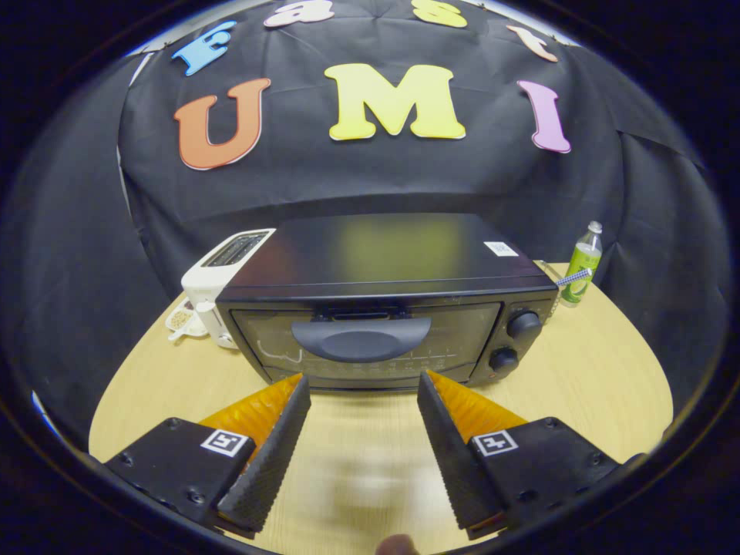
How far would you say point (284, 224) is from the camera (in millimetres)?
356

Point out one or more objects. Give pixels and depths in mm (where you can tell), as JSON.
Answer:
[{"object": "white toaster", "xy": [221, 280]}, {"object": "green bottle", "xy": [582, 261], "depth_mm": 350}, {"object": "oven", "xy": [382, 300], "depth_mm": 187}, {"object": "handle", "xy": [361, 340], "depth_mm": 180}, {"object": "small dish", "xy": [181, 321], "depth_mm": 404}]

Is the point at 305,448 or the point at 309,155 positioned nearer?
the point at 305,448

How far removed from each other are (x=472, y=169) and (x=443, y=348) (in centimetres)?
56.4

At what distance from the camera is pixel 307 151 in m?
0.534

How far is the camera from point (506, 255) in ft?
0.761

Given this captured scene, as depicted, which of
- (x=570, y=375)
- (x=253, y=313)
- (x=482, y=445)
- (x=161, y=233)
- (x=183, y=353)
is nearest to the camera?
(x=482, y=445)

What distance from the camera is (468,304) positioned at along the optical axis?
0.628ft

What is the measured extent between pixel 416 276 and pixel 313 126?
0.553 metres

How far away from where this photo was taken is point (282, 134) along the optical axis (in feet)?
1.662

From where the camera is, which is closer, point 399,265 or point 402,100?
point 399,265

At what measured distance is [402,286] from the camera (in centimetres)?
19.5

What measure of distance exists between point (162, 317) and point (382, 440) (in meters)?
0.566

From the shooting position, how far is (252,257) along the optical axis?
25.8 cm

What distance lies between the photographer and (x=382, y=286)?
0.196 metres

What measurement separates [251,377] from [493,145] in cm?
80.2

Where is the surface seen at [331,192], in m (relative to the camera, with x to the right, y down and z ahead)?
(-0.094, -0.238, 0.578)

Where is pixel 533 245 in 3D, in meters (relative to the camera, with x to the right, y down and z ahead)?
(0.515, -0.122, 0.676)
